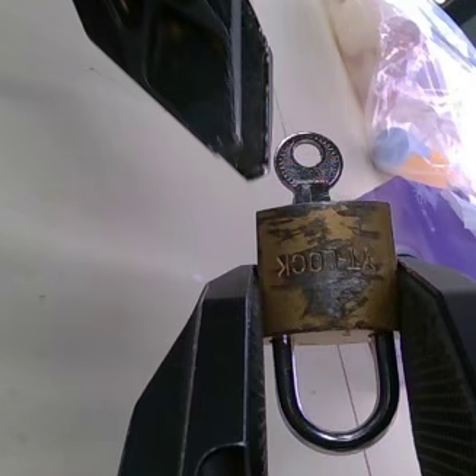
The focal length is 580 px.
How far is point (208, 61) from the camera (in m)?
0.10
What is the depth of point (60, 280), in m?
0.21
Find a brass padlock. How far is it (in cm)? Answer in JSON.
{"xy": [326, 254], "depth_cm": 9.6}
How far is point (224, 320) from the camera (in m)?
0.08
